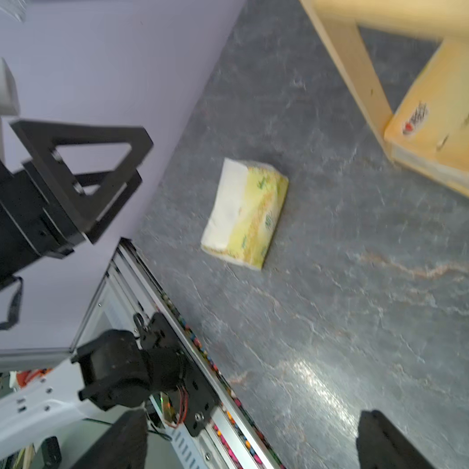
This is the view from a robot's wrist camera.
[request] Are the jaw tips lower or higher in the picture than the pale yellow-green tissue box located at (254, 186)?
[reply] The jaw tips are lower in the picture.
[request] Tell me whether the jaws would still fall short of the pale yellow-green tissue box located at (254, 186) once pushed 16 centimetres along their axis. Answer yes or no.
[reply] Yes
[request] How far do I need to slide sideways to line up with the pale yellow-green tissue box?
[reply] For the pale yellow-green tissue box: 0.5 centimetres to the right.
